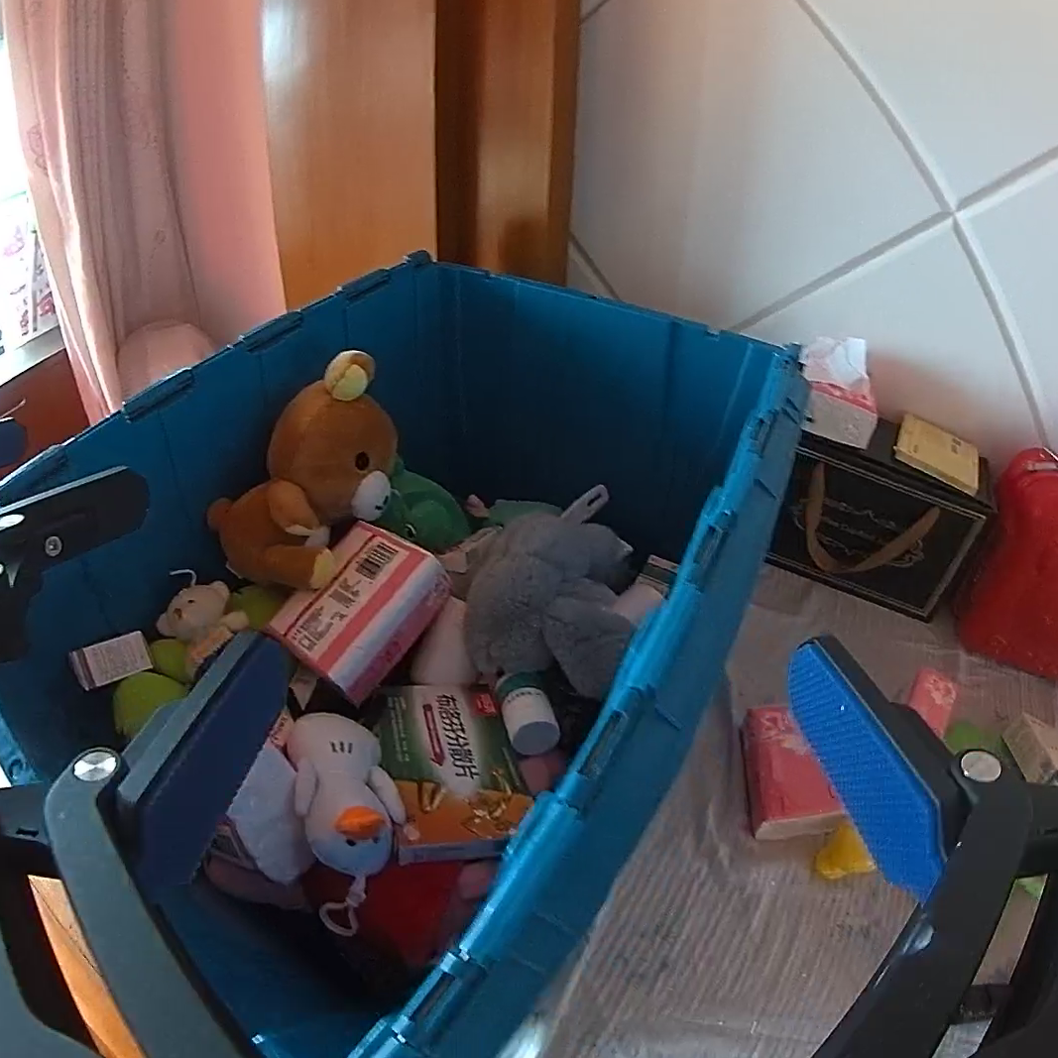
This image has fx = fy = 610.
Q1. Quick check: is the pink barcode box @ (362, 603) too wide for fingers that open to 5.7 inches?
A1. no

Q2. Toward which side of the image, left or right, must the brown bear @ (327, 474) move to be horizontally centred?
A2. right

Q3. What camera-frame translation would place the brown bear @ (327, 474) exactly where the green box @ (445, 753) is (left/right, up/down, forward/back)?
A3. 3.9 inches to the right, 6.9 inches down, 3.4 inches back

Q4. Horizontal position check: is the brown bear @ (327, 474) right or left of the black gift box @ (873, 535) in the image?
A4. left

Q5. Direction check: does moving the pink tissue pack @ (786, 771) to the white duck plush @ (335, 793) mean going left or right in the image?
A5. left

Q6. With respect to the pink barcode box @ (362, 603), does the tissue box @ (837, 391) appear down or up in the frame?
A6. up

Q7. Suppose the blue crate @ (563, 407) doesn't move. Would the pink tissue pack @ (786, 771) have to travel farther from the camera or closer to the camera to reach it?
A7. farther

Q8. Toward which side of the frame must the tissue box @ (837, 391) be moved to get to the green box @ (445, 753)? Say left or right.
A8. left

